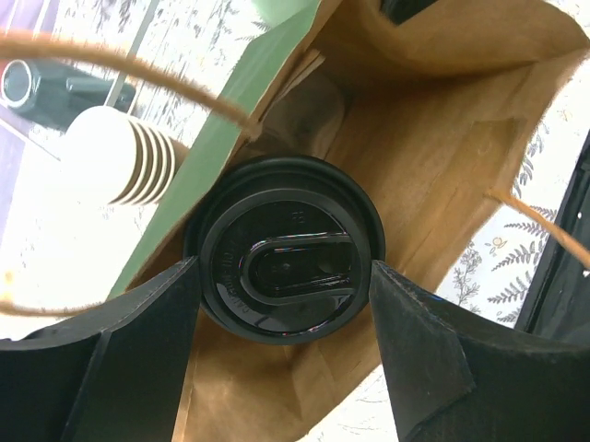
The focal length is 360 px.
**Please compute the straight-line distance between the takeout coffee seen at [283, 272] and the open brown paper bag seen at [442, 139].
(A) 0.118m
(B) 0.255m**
(A) 0.118m

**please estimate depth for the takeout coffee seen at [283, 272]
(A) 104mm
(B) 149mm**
(B) 149mm

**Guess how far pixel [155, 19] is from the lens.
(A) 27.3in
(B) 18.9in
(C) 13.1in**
(B) 18.9in

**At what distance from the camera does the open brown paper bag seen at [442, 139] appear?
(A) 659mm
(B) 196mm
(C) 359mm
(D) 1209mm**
(B) 196mm

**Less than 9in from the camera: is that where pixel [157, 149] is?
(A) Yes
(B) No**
(B) No

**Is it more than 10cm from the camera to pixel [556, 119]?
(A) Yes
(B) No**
(A) Yes

